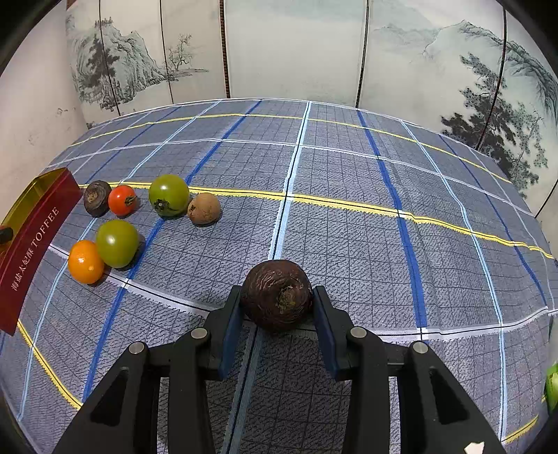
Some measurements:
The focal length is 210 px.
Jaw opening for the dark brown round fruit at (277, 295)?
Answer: about 3.9 cm
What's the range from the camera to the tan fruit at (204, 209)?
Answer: about 15.3 cm
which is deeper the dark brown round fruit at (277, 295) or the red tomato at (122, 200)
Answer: the red tomato
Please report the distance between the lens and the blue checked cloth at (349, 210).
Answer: about 17.6 cm
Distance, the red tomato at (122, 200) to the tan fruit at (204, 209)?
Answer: about 9.3 cm
